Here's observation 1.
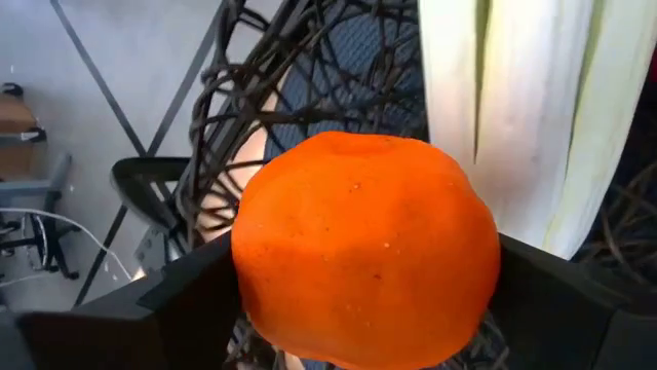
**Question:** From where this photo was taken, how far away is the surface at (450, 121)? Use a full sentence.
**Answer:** Relative to the camera, the surface at (450, 121) sits at a depth of 117 millimeters.

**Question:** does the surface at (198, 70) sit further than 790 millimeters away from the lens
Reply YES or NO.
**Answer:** YES.

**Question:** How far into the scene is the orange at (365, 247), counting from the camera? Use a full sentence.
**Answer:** The estimated depth of the orange at (365, 247) from the camera is 73 millimeters.

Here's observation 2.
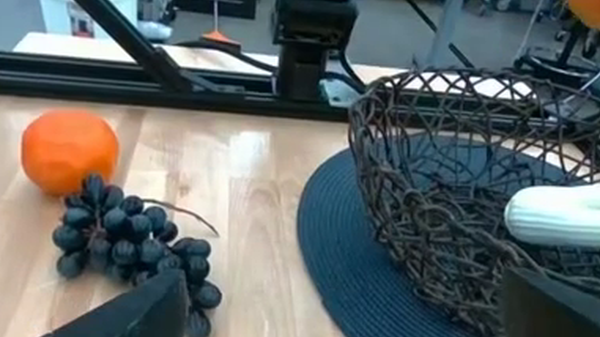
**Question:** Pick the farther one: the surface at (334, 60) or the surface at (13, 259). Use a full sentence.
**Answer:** Of the two, the surface at (334, 60) and the surface at (13, 259), the farther is the surface at (334, 60).

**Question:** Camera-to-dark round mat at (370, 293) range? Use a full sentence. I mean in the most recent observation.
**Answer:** The dark round mat at (370, 293) lies at roughly 379 millimeters from the camera.

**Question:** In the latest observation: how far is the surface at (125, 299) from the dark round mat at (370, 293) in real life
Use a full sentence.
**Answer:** The real-world distance between the dark round mat at (370, 293) and the surface at (125, 299) is approximately 314 millimeters.

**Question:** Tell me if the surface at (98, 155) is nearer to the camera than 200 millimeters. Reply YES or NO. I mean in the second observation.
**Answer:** NO.

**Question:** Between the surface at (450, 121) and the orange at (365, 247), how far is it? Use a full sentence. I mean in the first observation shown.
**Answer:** The estimated distance from the surface at (450, 121) to the orange at (365, 247) is 66 millimeters.

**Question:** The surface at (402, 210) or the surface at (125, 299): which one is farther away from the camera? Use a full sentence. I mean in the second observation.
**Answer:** Of the pair the surface at (402, 210) and the surface at (125, 299), the one farther out is the surface at (402, 210).

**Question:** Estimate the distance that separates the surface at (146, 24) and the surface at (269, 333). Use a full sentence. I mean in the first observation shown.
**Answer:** The straight-line distance between the surface at (146, 24) and the surface at (269, 333) is 2144 millimeters.

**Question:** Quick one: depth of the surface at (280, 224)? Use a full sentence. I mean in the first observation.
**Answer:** Relative to the camera, the surface at (280, 224) sits at a depth of 77 millimeters.

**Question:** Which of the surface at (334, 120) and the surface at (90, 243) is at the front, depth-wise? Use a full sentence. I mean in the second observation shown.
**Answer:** Of the surface at (334, 120) and the surface at (90, 243), the one in front from the camera's view is the surface at (90, 243).

